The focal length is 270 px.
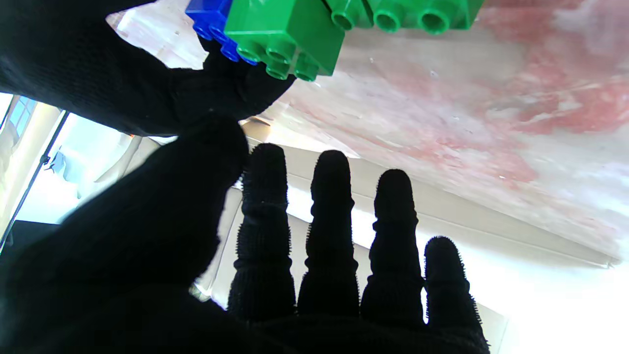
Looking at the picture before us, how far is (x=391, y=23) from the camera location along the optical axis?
8.9cm

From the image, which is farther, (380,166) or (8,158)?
(8,158)

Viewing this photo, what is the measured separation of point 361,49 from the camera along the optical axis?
15.8 cm

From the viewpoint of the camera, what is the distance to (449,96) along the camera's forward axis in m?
0.162

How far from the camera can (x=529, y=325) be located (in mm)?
317

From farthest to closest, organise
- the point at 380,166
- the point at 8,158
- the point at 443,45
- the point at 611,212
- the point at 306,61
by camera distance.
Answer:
the point at 8,158 → the point at 380,166 → the point at 611,212 → the point at 443,45 → the point at 306,61

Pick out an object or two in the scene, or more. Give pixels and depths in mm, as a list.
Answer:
- green brick (289,35): 84 mm

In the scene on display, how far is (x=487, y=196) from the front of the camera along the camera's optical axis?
0.321 m

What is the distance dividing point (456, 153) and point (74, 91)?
26.3 centimetres

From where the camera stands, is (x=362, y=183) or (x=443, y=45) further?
(x=362, y=183)

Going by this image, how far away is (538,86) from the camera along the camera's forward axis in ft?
0.393

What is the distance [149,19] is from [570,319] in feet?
1.898

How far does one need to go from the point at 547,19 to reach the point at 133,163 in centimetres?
91.8

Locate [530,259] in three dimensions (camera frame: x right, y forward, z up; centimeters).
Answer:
(26.6, 33.4, -9.8)

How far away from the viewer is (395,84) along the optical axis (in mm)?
179

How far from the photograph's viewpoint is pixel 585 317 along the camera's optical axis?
11.75 inches

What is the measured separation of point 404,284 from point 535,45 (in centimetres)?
10.9

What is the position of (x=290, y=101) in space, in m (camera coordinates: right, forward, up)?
(-0.034, 0.338, 0.100)
